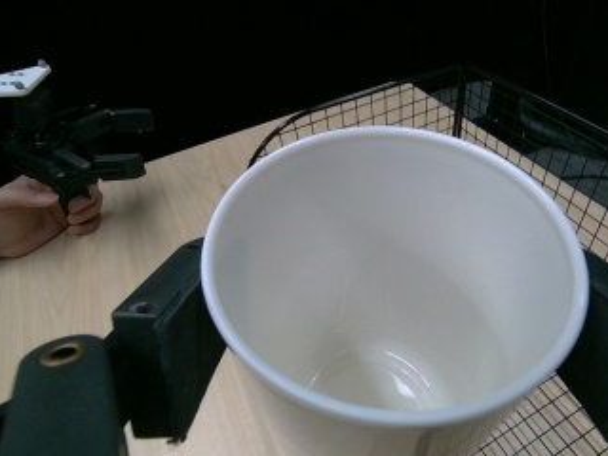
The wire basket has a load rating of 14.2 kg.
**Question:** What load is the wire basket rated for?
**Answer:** The wire basket is rated for 14.2 kg.

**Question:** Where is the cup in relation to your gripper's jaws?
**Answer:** Between the two jaws

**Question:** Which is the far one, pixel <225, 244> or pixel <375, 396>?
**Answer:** pixel <375, 396>

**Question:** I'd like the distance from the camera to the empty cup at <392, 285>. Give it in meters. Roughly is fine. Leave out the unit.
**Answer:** 0.12

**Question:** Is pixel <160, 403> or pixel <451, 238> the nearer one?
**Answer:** pixel <160, 403>

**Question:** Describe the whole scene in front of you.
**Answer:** A white cup with nothing in it is held between the dark jaws of my gripper, above a light wooden table. Behind and beside it is a black wire mesh basket. On the left, a person's hand holds another black gripper-like device, and the background is very dark.

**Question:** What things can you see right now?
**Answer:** I can see a white cup, a black wire basket, a wooden table, a hand holding a black gripper device, and parts of my own gripper.

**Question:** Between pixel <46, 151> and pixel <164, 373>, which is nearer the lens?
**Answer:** pixel <164, 373>

